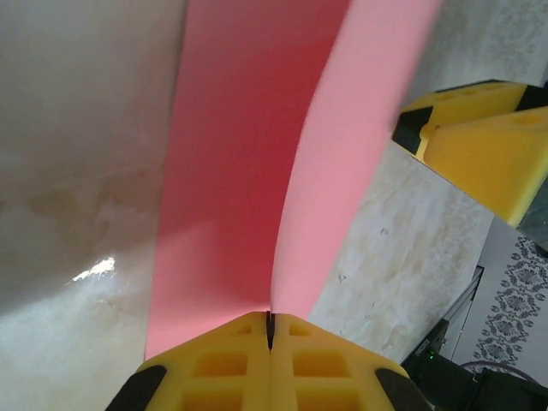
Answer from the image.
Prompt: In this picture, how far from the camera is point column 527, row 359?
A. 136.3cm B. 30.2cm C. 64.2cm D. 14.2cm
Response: C

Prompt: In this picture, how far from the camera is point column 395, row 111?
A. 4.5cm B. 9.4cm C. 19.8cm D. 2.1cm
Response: C

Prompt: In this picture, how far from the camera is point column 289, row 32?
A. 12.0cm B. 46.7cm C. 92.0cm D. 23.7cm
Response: A

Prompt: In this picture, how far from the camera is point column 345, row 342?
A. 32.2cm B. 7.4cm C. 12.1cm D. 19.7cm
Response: B

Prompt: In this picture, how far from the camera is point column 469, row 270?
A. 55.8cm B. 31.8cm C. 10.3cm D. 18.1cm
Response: A

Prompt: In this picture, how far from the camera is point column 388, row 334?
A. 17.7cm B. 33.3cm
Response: B

